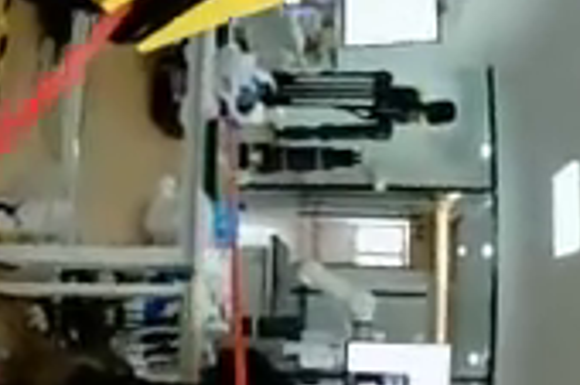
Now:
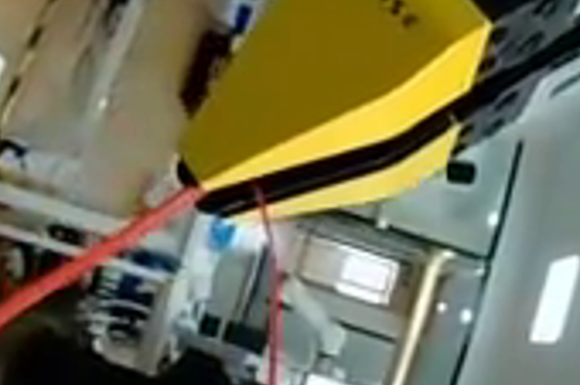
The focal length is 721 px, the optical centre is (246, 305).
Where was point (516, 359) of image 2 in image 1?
[547, 278]
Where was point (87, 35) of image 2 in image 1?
[42, 83]
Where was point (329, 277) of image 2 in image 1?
[346, 254]
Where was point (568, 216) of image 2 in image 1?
[554, 128]
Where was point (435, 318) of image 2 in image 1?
[458, 262]
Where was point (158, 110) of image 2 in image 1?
[133, 137]
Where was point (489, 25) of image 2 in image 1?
out of view
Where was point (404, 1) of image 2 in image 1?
out of view
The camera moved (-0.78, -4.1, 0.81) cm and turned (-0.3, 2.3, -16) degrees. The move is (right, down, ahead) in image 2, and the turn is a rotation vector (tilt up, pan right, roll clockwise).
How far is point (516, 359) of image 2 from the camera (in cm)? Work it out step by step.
Match in image 1: (547, 278)
Lens distortion: too large to triangulate
Depth ≈ 513.8 cm
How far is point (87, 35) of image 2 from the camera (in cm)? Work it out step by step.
Match in image 1: (42, 83)
Lens distortion: too large to triangulate
Depth ≈ 250.7 cm
